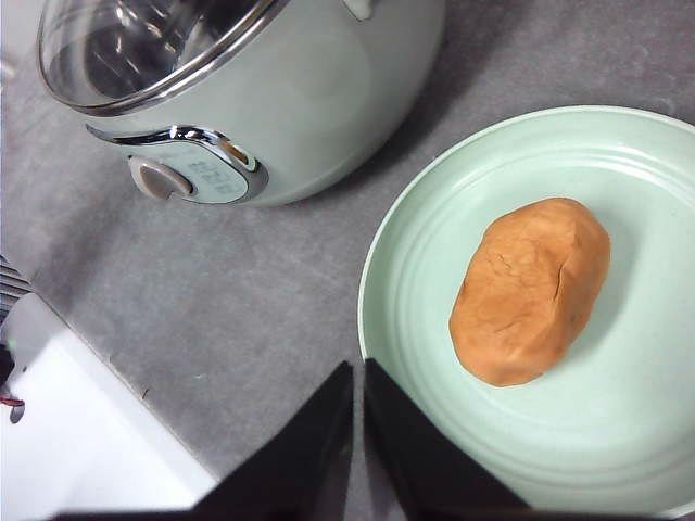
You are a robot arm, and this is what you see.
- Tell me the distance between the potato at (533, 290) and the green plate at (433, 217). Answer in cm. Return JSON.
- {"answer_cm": 9.9}
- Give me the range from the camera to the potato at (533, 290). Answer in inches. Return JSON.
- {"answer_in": 8.1}
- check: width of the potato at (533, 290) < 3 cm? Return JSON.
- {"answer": false}
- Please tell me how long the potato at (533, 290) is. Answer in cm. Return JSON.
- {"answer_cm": 8.9}
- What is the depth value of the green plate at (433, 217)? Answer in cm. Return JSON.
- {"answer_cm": 29.2}
